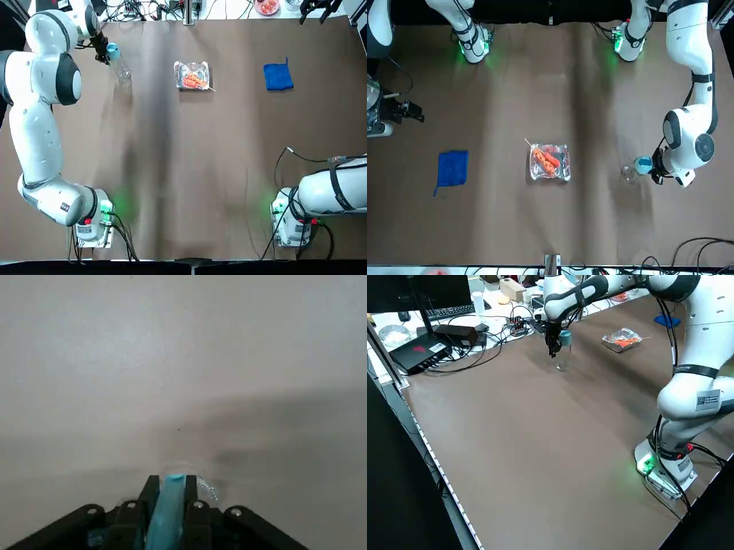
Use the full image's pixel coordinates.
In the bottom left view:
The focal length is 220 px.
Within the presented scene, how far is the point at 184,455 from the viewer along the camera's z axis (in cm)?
25.5

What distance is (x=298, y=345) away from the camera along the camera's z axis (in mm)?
224

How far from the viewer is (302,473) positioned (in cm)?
24.8

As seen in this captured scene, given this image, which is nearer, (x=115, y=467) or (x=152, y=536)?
(x=152, y=536)

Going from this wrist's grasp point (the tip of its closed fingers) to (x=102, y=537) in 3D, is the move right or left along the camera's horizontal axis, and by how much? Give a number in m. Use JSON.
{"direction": "left", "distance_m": 0.025}

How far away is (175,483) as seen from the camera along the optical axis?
17.5 cm

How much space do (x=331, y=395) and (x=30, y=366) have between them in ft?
1.08

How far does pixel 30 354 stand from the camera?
0.25 m

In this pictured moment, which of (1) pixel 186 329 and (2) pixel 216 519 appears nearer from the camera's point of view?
(2) pixel 216 519

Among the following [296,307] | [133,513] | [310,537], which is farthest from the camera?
[310,537]

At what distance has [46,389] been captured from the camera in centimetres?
25.2

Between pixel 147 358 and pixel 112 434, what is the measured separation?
3.77 inches

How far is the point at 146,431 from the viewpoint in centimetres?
25.3

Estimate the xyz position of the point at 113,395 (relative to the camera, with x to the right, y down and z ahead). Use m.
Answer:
(-0.079, -0.022, 0.248)

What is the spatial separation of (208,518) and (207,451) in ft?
0.51

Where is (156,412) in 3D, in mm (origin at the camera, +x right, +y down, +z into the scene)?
(-31, -4, 248)

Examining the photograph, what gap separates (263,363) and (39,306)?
0.25 m

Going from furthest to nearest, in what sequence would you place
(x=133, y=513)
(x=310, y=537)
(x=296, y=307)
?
(x=310, y=537) > (x=296, y=307) > (x=133, y=513)

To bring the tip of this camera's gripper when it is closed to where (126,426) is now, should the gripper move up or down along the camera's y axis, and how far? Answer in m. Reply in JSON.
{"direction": "up", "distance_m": 0.038}

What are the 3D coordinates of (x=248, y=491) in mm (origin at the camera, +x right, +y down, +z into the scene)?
(74, 88, 257)

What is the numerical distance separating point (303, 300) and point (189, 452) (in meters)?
0.20

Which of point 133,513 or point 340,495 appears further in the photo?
point 340,495

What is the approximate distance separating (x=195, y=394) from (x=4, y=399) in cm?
22.3

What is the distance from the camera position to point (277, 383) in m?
0.23

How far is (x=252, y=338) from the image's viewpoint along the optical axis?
0.743 feet

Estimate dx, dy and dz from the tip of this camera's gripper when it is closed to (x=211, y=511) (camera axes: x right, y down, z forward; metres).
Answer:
(0.023, 0.002, -0.034)

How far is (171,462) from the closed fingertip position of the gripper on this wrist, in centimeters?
10.2
